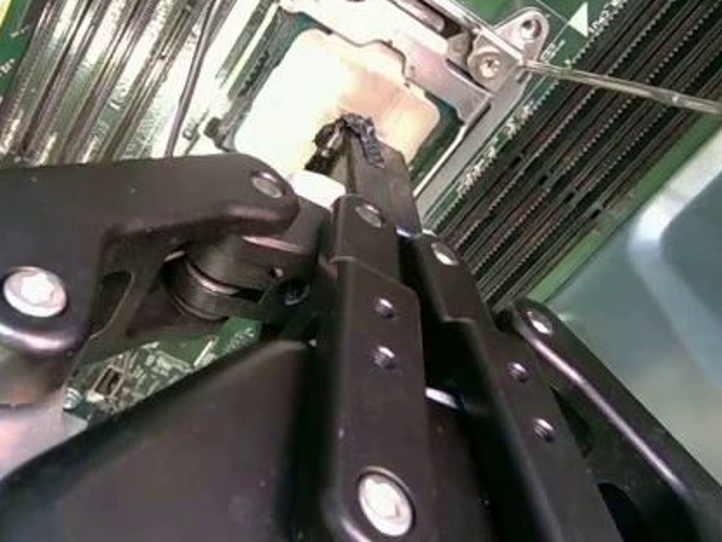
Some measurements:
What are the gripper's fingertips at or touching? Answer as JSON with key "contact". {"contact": "square silver chip"}
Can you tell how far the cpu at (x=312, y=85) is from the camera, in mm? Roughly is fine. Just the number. 171
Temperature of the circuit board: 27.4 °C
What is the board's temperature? The circuit board's temperature is 27.4 °C.
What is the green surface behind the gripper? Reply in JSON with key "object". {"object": "circuit board"}
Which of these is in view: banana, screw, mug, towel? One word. Screw
